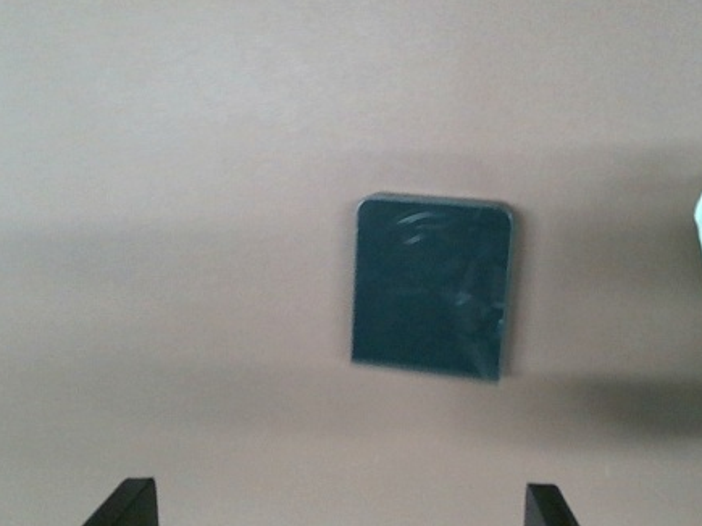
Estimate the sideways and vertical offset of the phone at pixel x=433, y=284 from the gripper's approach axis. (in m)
right 0.033 metres, up 0.037 metres

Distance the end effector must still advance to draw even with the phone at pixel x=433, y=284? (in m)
0.136 metres

